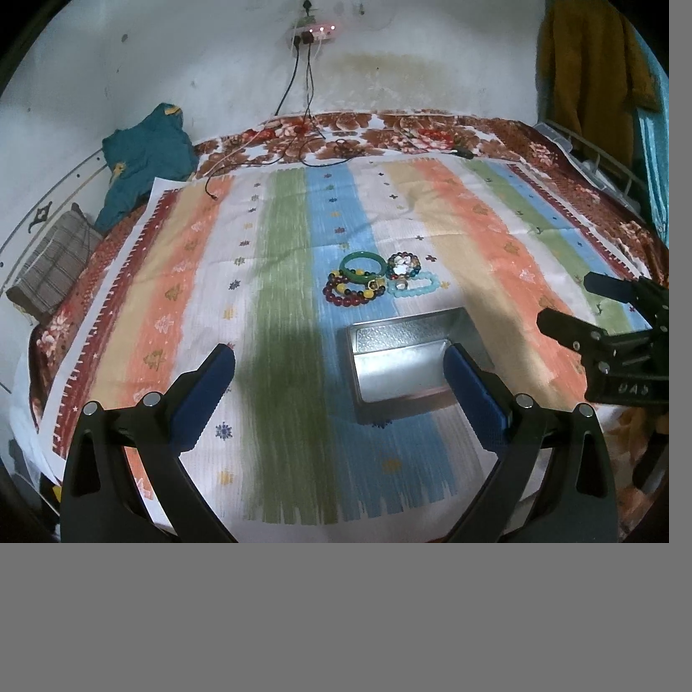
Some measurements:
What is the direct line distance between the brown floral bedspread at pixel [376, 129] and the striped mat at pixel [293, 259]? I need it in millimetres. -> About 716 millimeters.
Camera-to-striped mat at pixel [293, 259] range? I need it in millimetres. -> About 440 millimeters.
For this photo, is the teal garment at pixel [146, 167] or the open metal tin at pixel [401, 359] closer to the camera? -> The open metal tin.
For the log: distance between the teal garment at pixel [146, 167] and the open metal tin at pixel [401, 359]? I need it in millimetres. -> About 939 millimeters.
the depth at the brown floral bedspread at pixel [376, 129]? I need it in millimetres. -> About 863 millimeters.
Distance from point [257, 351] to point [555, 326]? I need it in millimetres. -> About 320 millimeters.
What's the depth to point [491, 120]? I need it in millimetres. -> About 894 millimeters.
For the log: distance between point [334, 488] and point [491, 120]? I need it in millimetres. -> About 1385 millimeters.
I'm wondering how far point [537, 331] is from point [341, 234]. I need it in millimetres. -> About 389 millimeters.
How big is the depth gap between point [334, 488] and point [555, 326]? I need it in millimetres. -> About 77 millimeters.
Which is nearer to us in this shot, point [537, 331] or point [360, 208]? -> Point [537, 331].
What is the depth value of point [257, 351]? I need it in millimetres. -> About 315 millimeters.
